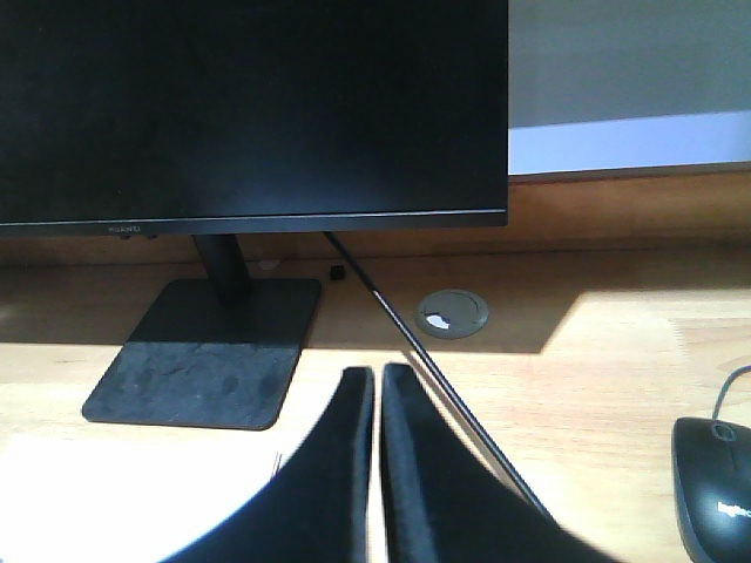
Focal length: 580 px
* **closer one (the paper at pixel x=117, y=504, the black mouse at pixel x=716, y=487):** The black mouse
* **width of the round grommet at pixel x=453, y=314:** 0.07 meters
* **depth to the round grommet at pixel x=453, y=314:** 0.54 meters
